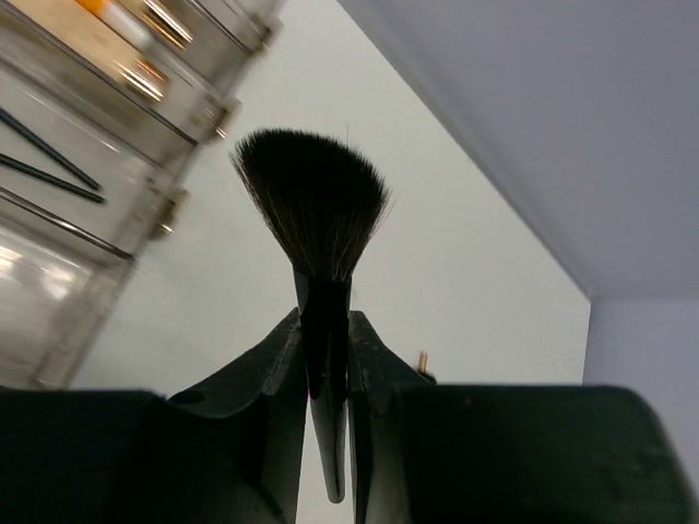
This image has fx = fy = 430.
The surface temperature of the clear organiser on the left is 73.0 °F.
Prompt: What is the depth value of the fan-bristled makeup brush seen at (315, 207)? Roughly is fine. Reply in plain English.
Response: 9 centimeters or so.

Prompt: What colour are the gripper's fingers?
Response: The gripper's fingers are black.

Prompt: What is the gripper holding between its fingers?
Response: A makeup brush

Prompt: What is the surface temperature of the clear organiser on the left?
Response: 73.0 °F

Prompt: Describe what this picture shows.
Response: A gripper holds a dark makeup brush upright above a pale surface, with a clear compartmented organiser containing various items at the left.

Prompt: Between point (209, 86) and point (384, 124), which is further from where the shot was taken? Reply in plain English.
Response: Looks like point (384, 124).

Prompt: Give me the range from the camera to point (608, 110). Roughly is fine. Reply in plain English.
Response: Approximately 47 centimeters.

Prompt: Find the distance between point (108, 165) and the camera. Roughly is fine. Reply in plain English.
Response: 28 centimeters, roughly.

